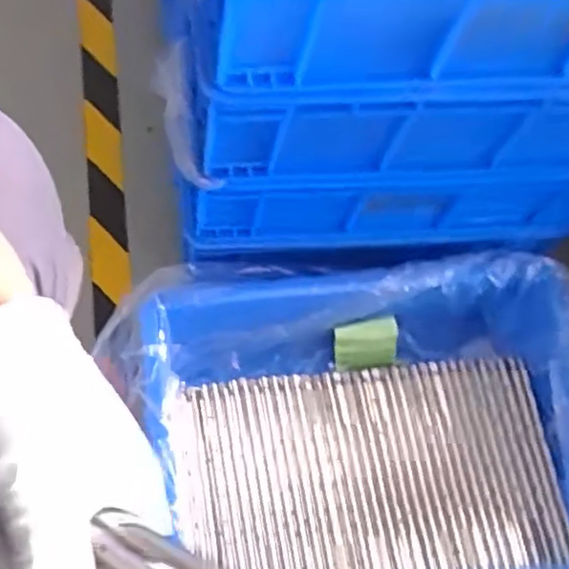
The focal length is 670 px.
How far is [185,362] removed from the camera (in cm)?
66.1

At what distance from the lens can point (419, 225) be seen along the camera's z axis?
690 mm

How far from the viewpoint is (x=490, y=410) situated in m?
0.693

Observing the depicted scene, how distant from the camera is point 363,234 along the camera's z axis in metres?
0.685

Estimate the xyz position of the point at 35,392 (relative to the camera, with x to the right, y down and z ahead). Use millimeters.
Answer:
(-85, 37, 215)

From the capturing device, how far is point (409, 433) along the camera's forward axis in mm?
671

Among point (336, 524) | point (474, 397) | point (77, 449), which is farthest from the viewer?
point (474, 397)

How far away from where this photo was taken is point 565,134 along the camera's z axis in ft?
1.896

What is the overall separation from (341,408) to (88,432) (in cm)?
46.8

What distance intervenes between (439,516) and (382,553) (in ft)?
0.216

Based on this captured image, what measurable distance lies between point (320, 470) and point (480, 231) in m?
0.283

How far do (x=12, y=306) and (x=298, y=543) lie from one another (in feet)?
1.521

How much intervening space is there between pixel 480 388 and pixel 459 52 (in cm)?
34.9

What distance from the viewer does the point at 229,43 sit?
0.452 meters

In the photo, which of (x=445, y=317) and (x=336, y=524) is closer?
(x=336, y=524)

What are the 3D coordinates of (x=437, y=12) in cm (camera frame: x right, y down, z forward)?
(8.5, -15.5, 44.2)

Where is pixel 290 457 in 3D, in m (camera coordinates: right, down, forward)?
(0.004, 0.171, 0.638)

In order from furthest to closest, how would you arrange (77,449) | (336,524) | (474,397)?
(474,397), (336,524), (77,449)

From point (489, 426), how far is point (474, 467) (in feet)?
0.148

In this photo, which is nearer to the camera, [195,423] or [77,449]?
[77,449]

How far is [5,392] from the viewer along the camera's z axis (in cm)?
20.7

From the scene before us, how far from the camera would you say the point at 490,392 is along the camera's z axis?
703 millimetres
